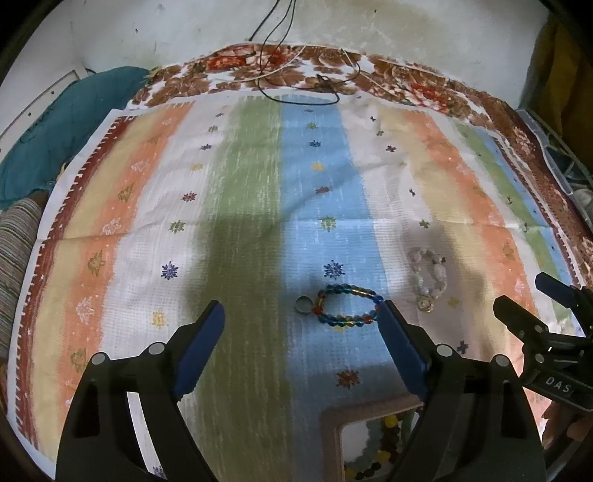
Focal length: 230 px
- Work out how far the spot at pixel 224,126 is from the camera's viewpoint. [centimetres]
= 37.8
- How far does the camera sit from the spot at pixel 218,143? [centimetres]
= 35.1
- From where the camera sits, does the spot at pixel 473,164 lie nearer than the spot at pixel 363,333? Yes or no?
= No
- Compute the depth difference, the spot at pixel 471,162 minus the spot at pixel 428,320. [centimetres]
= 19.1
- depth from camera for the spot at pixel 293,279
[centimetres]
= 23.7
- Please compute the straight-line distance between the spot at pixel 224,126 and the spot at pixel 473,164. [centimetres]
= 55.8
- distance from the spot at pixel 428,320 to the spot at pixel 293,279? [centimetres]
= 15.9
